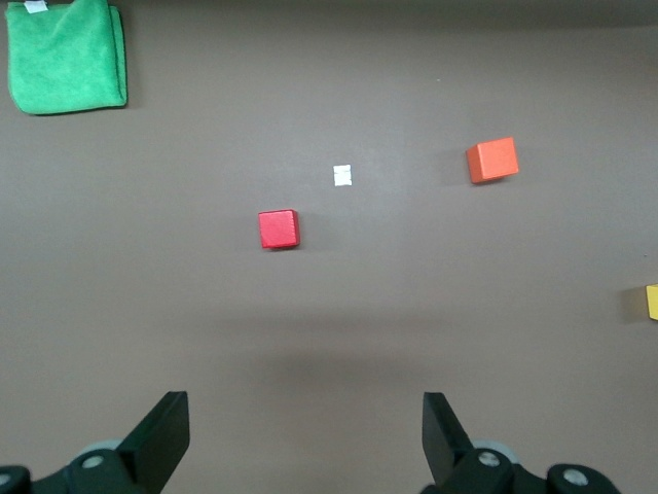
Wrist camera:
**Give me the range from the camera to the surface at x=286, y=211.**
54.7 cm.

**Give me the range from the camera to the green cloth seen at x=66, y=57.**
57.1 cm.

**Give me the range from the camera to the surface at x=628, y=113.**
56.9 cm.

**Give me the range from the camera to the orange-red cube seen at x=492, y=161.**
53.4 cm.

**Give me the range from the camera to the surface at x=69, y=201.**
59.8 cm.

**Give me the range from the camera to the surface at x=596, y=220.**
58.1 cm.

